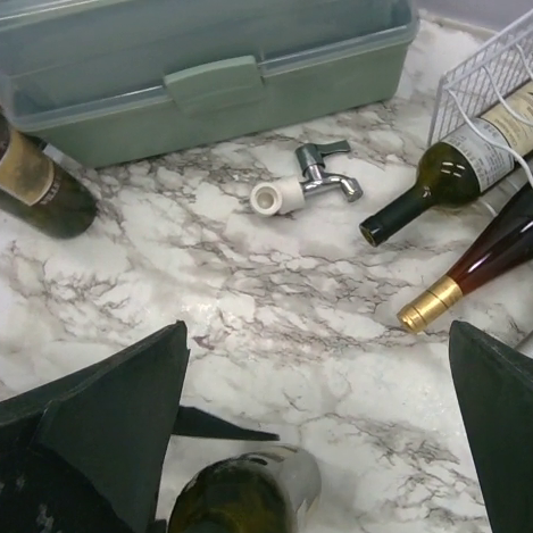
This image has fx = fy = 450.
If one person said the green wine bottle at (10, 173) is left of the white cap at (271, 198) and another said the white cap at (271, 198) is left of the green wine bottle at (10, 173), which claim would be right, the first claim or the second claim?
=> the first claim
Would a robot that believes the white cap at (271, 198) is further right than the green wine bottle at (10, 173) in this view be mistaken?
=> no
